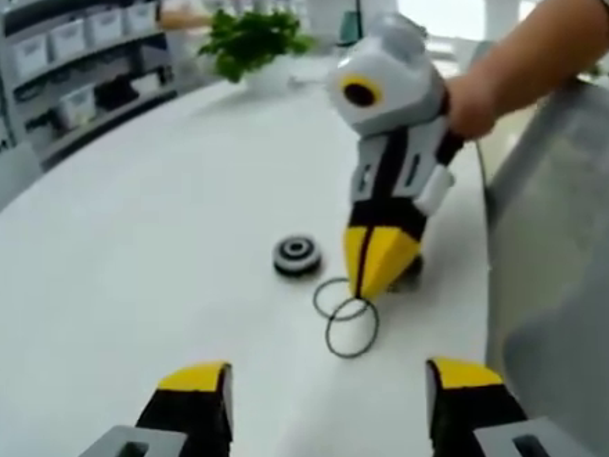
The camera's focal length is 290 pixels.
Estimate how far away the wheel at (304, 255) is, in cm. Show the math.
True span ≈ 4.1 cm
Opposite edges: (273, 255), (321, 255)
Apparent span = 321 - 273 = 48 px
Distance = focal length × true span / apparent span = 290 × 4.1 / 48 = 24.8 cm
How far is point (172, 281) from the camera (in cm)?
25.7
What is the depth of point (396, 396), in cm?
16.3
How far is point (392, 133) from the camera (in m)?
0.213
